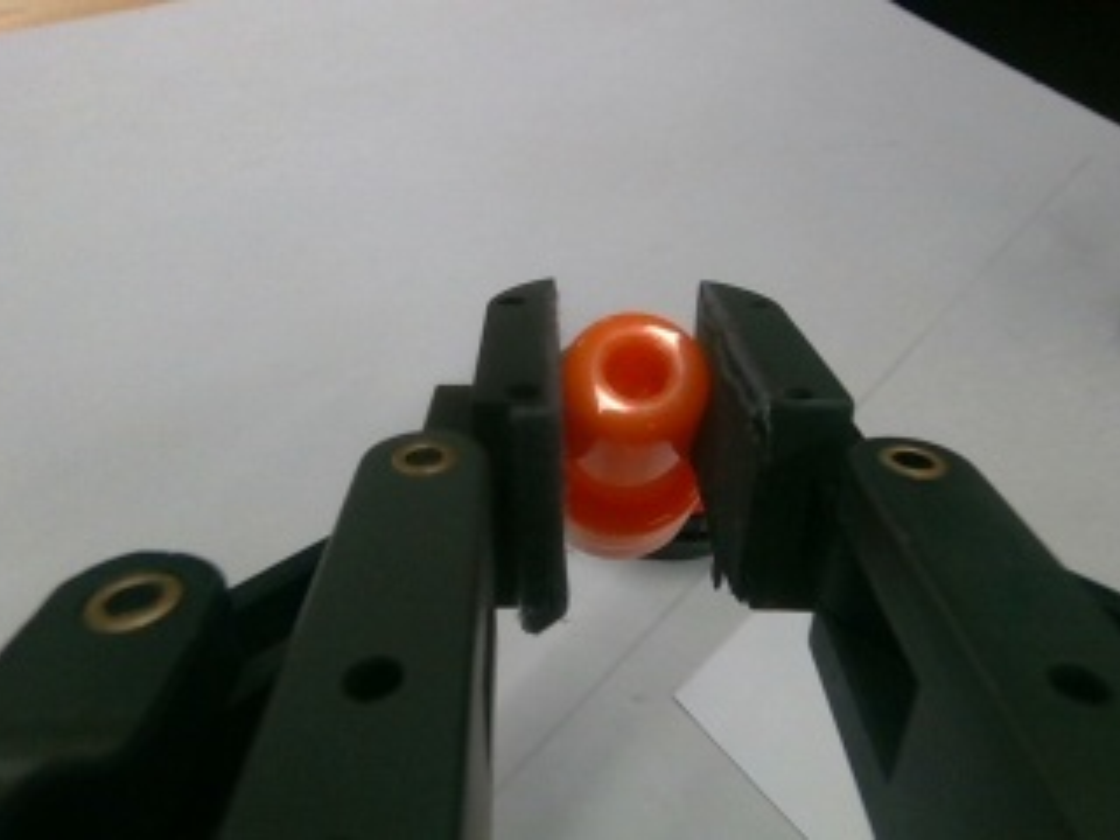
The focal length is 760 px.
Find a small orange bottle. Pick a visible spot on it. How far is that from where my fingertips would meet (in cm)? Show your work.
Where the fingertips would meet: at (607, 387), depth ≈ 10.8 cm
Small orange bottle: at (631, 358), depth ≈ 10.5 cm
Forward = object depth - fingertip depth = 10.5 - 10.8 = -0.3 cm
Right of the fingertips ≈ 0.3 cm
Down from the fingertips ≈ -0.4 cm
Straight-line distance = √(forward² + right² + down²) = √((-0.3)² + 0.3² + (-0.4)²) = 0.6 cm
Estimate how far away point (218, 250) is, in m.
0.22
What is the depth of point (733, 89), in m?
0.35
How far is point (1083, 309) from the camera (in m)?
0.30
